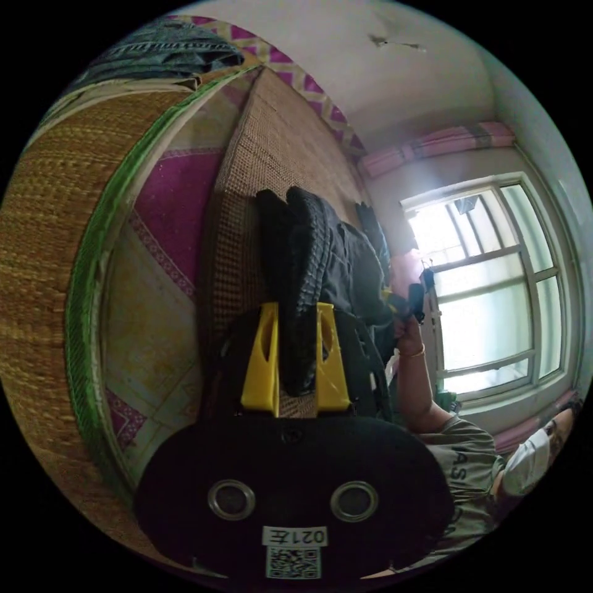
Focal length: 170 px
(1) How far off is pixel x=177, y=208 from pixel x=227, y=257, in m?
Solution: Around 0.083 m
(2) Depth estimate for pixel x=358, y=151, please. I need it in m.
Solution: Around 1.691 m
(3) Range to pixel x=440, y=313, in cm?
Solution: Around 161.6 cm
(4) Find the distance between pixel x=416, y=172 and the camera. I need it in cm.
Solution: Around 143.7 cm
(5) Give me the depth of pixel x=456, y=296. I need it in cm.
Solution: Around 155.2 cm
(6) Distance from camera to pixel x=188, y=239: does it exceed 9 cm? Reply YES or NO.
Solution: YES
